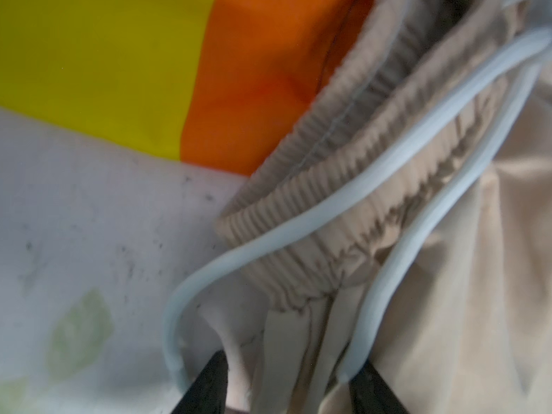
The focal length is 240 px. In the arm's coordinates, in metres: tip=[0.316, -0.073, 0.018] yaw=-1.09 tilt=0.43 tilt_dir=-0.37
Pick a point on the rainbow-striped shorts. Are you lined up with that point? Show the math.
Rainbow-striped shorts: pixel (195, 85)
Spot straight below the gripper: (284, 357)
Gap right in the image: about -0.028 m
Gap up in the image: about 0.090 m
Image right, in the arm's axes = (cos(yaw), sin(yaw)) = (cos(-1.09), sin(-1.09)) = (0.462, -0.887)
Image up, in the arm's axes = (-sin(yaw), cos(yaw)) = (0.887, 0.462)
Move = gap right * image right + gap up * image up = -0.028 * (0.462, -0.887) + 0.090 * (0.887, 0.462) = (0.067, 0.066) m
New position = tip + move = (0.316, -0.073) + (0.067, 0.066) = (0.383, -0.007) m
Distance to move = sqrt(0.067^2 + 0.066^2) = 0.094 m
Lined up (within 0.02 m)? 0.094 >= 0.02, so no
